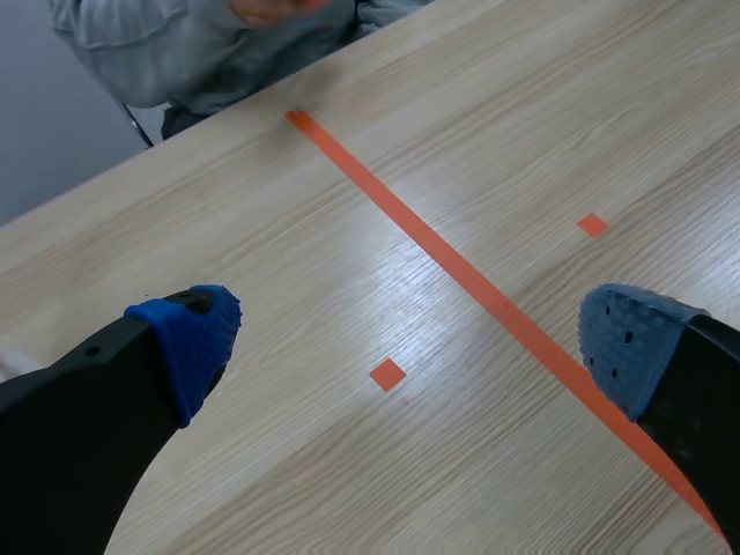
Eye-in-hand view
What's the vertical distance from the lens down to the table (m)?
0.317
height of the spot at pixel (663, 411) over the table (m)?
0.225
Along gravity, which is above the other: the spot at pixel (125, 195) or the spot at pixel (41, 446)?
spot at pixel (41, 446)
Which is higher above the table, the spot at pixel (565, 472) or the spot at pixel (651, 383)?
spot at pixel (651, 383)
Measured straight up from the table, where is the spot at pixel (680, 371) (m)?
0.233
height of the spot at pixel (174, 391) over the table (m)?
0.234
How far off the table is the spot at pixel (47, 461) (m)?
0.257
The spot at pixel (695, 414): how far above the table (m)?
0.231
